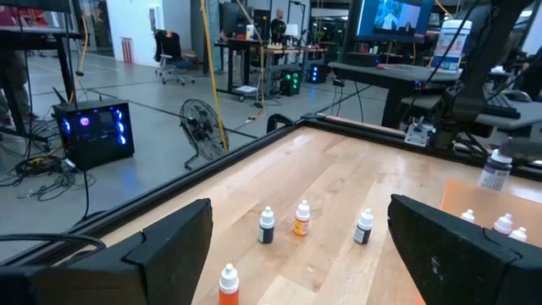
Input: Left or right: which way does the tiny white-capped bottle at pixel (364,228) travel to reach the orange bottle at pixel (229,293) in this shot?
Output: left
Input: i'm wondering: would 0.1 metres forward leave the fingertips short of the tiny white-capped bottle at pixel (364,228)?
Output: Yes.
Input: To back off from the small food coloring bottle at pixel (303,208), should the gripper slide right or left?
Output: left
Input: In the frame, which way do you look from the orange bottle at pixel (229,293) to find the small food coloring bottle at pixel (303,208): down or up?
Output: up
